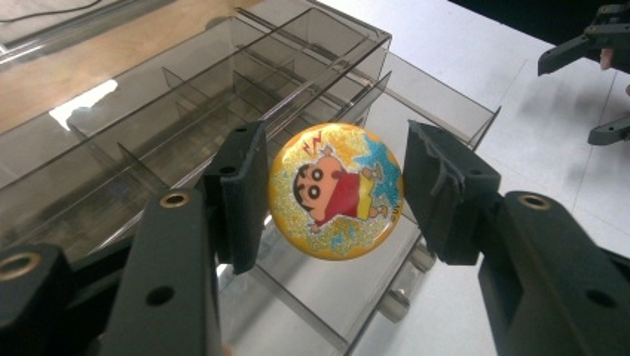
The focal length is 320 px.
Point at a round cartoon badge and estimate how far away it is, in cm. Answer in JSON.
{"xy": [335, 180], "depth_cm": 9.4}
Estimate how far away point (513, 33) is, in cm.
42.3
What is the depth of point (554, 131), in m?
0.320
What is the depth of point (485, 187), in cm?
7.8
